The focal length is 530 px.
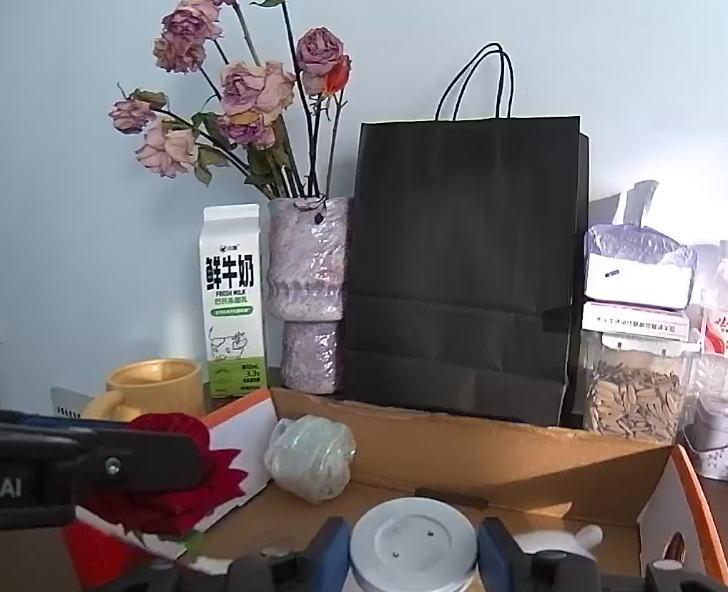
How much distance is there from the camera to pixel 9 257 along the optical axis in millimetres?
1284

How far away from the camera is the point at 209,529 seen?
0.34 meters

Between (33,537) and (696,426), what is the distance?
0.59 m

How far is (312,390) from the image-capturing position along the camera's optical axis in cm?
65.2

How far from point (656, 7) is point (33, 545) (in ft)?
2.65

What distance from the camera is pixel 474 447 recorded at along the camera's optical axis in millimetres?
372

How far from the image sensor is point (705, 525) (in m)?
0.21

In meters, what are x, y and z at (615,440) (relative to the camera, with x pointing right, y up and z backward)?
(0.174, -0.095, -0.330)

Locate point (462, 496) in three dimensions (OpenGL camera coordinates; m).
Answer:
(0.074, -0.150, -0.378)

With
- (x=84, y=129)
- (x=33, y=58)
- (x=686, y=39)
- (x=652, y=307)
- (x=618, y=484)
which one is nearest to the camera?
(x=618, y=484)

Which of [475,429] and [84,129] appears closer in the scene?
[475,429]

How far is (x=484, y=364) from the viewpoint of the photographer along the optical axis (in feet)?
1.76

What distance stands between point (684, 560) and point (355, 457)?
0.860ft

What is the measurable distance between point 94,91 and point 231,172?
1.653 feet

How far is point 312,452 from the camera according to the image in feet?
1.21

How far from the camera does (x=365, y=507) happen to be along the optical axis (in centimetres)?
37.3

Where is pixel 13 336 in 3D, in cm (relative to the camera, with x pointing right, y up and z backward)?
(-103.0, -6.2, -131.6)

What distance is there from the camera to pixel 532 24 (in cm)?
57.6

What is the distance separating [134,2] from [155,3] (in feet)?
0.27

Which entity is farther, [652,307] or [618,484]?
[652,307]

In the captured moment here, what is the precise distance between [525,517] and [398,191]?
0.37m

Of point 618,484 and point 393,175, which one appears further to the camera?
point 393,175

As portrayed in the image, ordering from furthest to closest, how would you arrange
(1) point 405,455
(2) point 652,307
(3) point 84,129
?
(3) point 84,129 → (2) point 652,307 → (1) point 405,455
